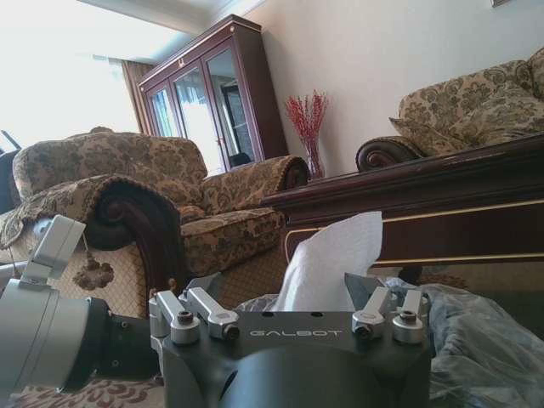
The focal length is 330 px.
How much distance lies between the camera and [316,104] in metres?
2.931

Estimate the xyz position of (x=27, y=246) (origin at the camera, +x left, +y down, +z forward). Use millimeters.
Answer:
(791, 130, 1085)

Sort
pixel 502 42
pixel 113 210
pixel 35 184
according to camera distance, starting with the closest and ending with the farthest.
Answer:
pixel 113 210 < pixel 35 184 < pixel 502 42

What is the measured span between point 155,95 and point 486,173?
375.2cm

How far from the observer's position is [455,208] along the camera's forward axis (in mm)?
621

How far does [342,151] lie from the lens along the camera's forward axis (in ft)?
9.689

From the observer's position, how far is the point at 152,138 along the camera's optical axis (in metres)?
1.854

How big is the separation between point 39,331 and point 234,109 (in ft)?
10.190

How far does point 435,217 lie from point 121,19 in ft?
10.931

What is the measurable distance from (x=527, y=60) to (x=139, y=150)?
2.271m

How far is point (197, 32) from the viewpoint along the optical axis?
3542 millimetres

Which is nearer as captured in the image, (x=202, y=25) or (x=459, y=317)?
(x=459, y=317)

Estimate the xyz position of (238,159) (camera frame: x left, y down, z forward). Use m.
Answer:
(0.289, -0.462, 3.262)

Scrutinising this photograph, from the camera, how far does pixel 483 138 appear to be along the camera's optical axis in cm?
178.0

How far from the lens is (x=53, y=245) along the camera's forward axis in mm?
253

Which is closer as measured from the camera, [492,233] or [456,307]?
[456,307]

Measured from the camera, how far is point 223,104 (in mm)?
3234

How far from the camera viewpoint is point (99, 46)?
336.4 cm

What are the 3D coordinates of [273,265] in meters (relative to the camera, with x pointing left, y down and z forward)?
(-0.024, 0.265, 1.494)

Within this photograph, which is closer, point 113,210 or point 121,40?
point 113,210

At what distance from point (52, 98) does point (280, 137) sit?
2.251 m

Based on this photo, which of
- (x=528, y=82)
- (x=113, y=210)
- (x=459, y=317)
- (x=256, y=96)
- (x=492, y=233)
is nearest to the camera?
(x=459, y=317)

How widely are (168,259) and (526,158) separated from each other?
0.943m
